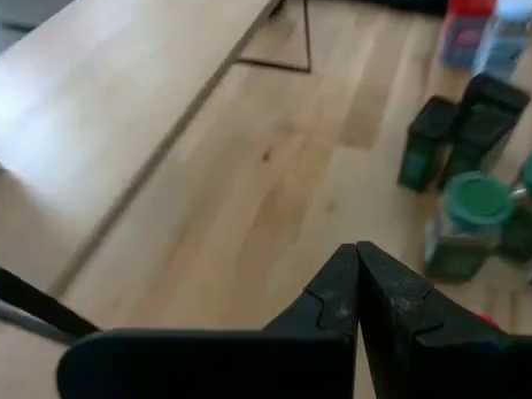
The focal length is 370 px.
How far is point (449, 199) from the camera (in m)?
0.256
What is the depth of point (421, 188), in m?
0.383
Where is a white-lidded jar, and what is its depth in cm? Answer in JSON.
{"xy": [502, 46], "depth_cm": 43.6}
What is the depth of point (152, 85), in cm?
28.2
